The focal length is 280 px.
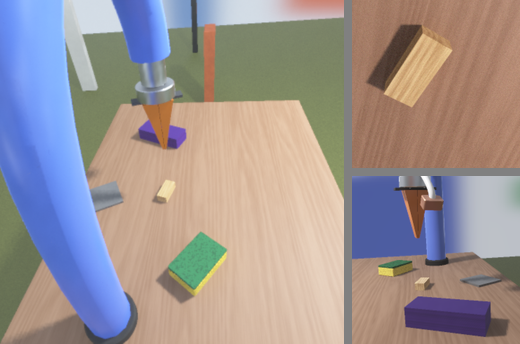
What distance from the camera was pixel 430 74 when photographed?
0.683ft

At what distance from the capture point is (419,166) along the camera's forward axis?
279 millimetres

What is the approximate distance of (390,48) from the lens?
8.47 inches

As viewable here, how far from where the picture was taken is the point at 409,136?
0.851 feet

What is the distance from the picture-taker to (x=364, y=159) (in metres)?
0.27

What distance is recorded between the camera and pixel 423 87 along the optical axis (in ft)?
0.70

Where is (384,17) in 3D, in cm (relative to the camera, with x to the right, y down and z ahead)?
(-3.8, -4.9, 20.2)

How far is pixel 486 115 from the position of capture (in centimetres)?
25.4

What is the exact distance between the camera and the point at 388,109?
0.24 metres

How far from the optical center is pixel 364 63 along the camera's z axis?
219 mm
